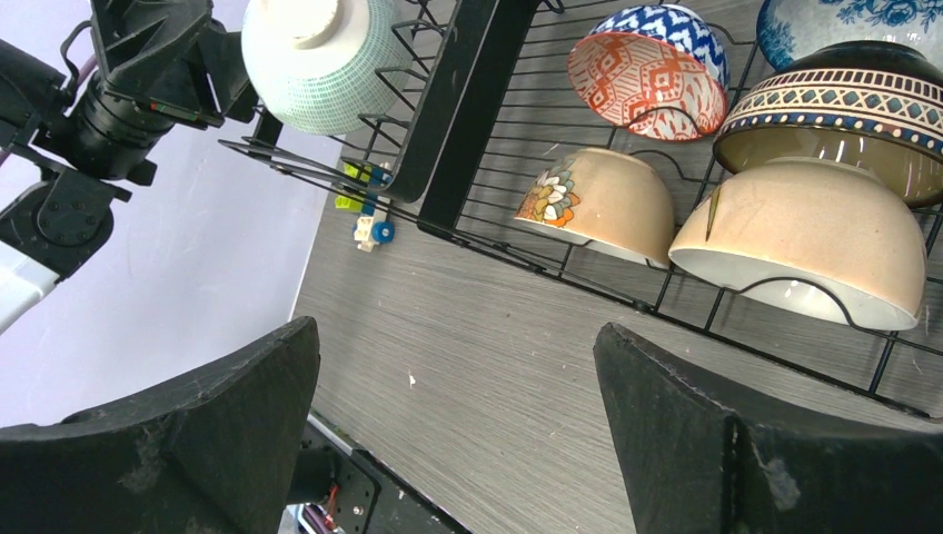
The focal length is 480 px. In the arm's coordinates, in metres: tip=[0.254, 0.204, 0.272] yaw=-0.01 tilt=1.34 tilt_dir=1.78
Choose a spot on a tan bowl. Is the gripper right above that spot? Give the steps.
Tan bowl: pixel (597, 200)
Where the gripper would land: (719, 402)
Gap right in the image ≈ -0.015 m
Gap up in the image ≈ 0.112 m
Image right, in the arm's axes = (cos(yaw), sin(yaw)) = (cos(-0.01), sin(-0.01)) = (1.000, -0.010)
Image up, in the arm's axes = (-sin(yaw), cos(yaw)) = (0.010, 1.000)
Move = gap right × image right + gap up × image up = -0.015 × (1.000, -0.010) + 0.112 × (0.010, 1.000) = (-0.014, 0.112) m
Target = tip + move = (0.254, 0.204) + (-0.014, 0.112) = (0.240, 0.316) m
Distance to move = √((-0.014)² + 0.112²) = 0.113 m
Lined up (within 0.02 m)? 0.113 ≥ 0.02, so no
